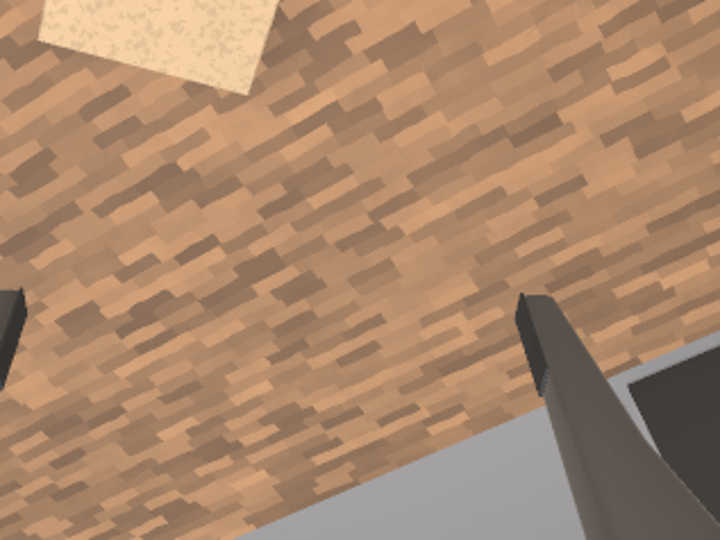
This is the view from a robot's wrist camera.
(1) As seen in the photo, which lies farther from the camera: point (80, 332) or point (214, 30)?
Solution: Point (80, 332) is more distant.
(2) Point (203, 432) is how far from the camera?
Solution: 584mm, roughly.
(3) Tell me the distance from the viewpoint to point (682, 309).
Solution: Maybe 557mm.
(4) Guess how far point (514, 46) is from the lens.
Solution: 440mm, roughly.
